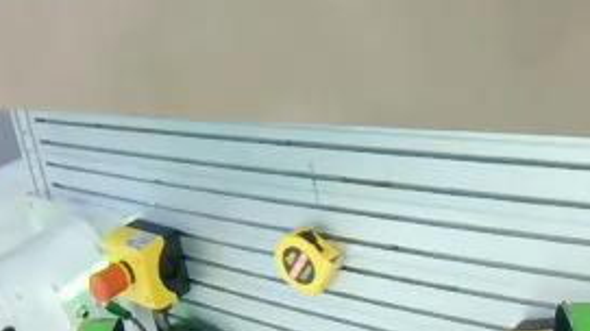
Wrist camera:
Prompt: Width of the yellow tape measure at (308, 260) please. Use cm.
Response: 5.5cm

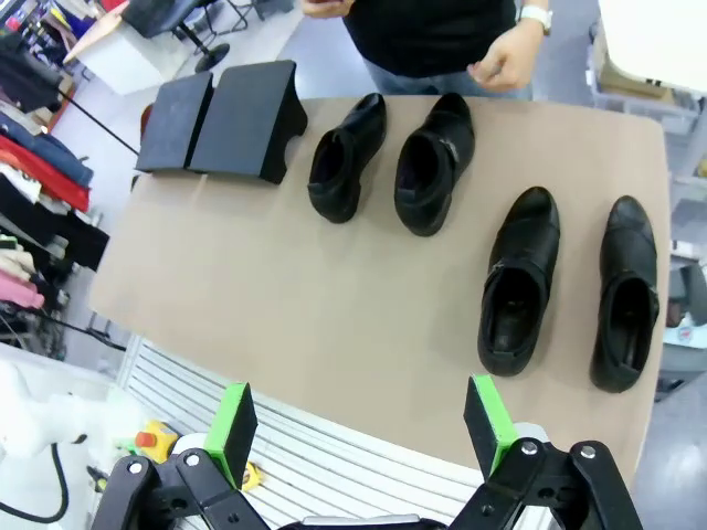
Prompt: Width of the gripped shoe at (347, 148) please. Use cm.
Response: 8.7cm

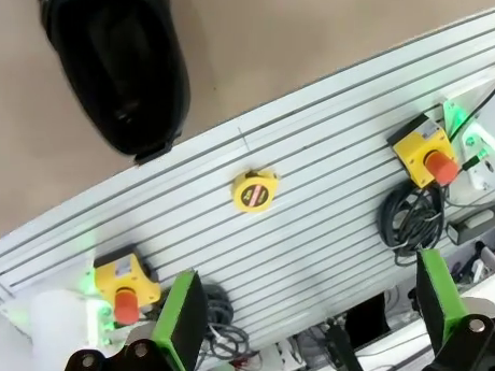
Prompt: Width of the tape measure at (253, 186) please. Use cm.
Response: 5.8cm

